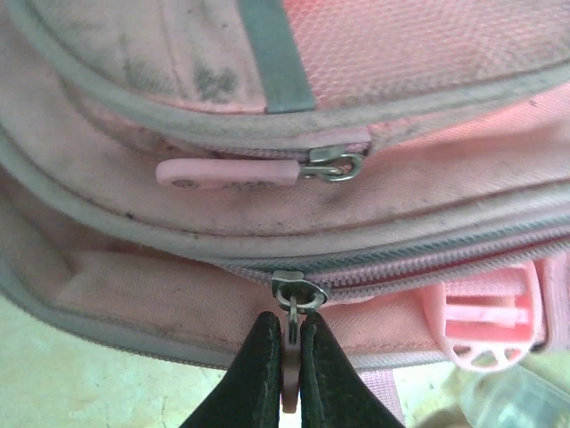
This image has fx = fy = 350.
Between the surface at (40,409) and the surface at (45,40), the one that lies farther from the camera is the surface at (40,409).
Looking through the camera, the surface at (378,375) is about 6.6 in away.
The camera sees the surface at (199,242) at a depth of 3.5 in.
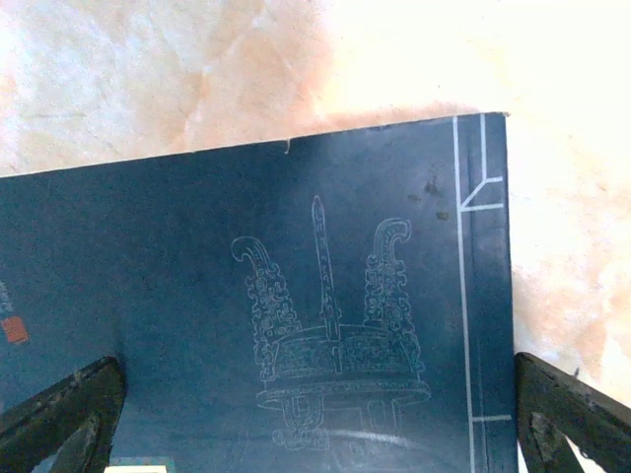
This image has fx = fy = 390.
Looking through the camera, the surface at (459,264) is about 3.2 in away.
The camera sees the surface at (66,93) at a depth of 3.5 in.
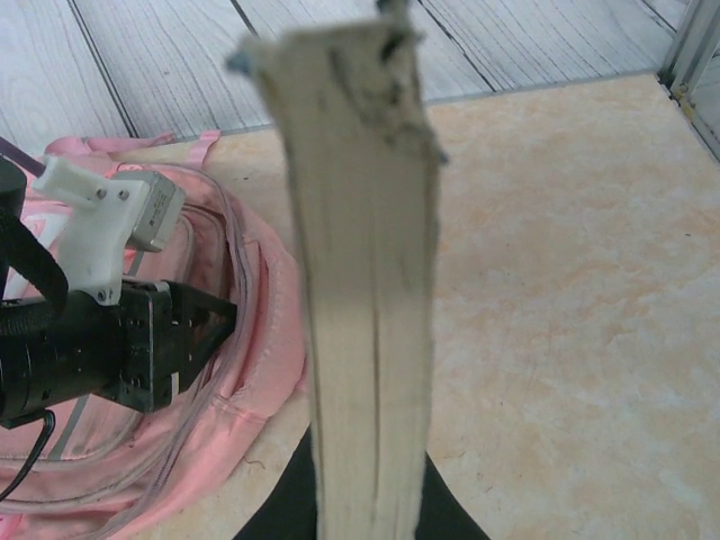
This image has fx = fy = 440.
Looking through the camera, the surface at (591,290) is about 13.9 in away.
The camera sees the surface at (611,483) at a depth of 10.9 in.
